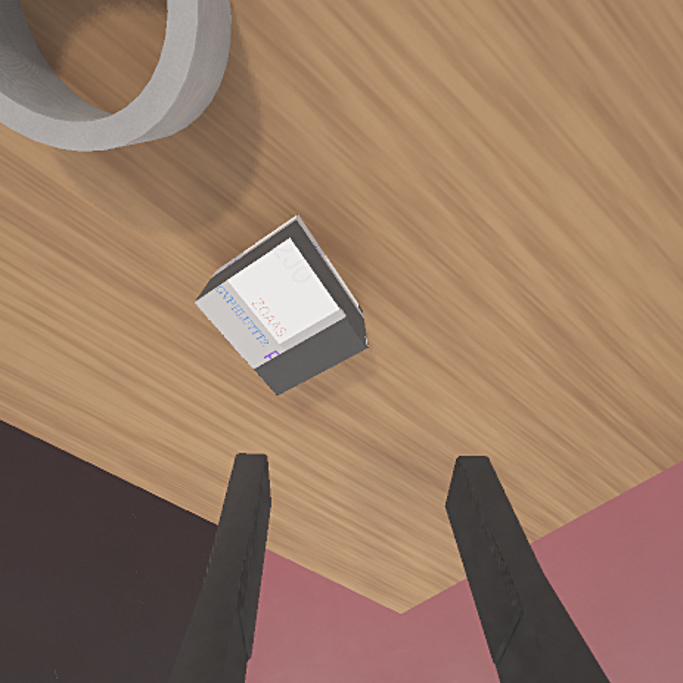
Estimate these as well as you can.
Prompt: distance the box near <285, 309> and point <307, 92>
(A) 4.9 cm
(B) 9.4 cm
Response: (B)

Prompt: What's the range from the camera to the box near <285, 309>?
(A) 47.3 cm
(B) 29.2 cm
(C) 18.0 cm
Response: (C)

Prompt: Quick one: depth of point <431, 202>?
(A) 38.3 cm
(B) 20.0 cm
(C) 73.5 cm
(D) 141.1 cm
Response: (B)

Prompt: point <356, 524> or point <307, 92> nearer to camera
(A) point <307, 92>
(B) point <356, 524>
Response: (A)

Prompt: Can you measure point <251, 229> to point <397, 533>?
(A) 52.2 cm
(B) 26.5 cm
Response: (B)

